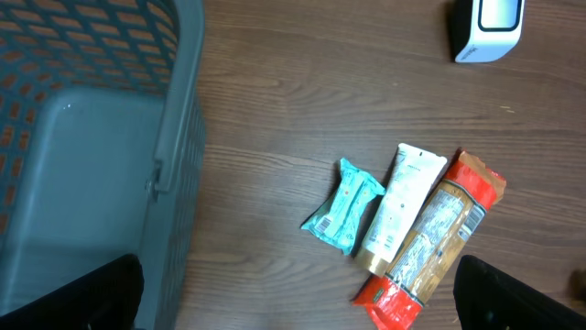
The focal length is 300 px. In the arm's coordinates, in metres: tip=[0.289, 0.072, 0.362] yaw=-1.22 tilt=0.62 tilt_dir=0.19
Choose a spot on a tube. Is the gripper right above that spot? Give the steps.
Tube: pixel (419, 164)
Where the gripper would land: (265, 223)
Error right in the image ≈ 0.238 m
Error up in the image ≈ 0.094 m
Image right, in the arm's axes = (cos(yaw), sin(yaw)) = (cos(-1.22), sin(-1.22)) = (0.344, -0.939)
Image up, in the arm's axes = (-sin(yaw), cos(yaw)) = (0.939, 0.344)
Move = error right * image right + error up * image up = 0.238 * (0.344, -0.939) + 0.094 * (0.939, 0.344) = (0.170, -0.191) m
New position = tip + move = (0.289, 0.072) + (0.170, -0.191) = (0.459, -0.119) m
Distance to move = sqrt(0.170^2 + (-0.191)^2) = 0.256 m
Lined up (within 0.02 m)? 0.256 >= 0.02, so no
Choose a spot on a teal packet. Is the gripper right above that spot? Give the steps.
Teal packet: pixel (332, 224)
Where the gripper would land: (265, 223)
Error right in the image ≈ 0.097 m
Error up in the image ≈ 0.002 m
Image right, in the arm's axes = (cos(yaw), sin(yaw)) = (cos(-1.22), sin(-1.22)) = (0.344, -0.939)
Image up, in the arm's axes = (-sin(yaw), cos(yaw)) = (0.939, 0.344)
Move = error right * image right + error up * image up = 0.097 * (0.344, -0.939) + 0.002 * (0.939, 0.344) = (0.035, -0.090) m
New position = tip + move = (0.289, 0.072) + (0.035, -0.090) = (0.324, -0.018) m
Distance to move = sqrt(0.035^2 + (-0.090)^2) = 0.097 m
Lined up (within 0.02 m)? 0.097 >= 0.02, so no
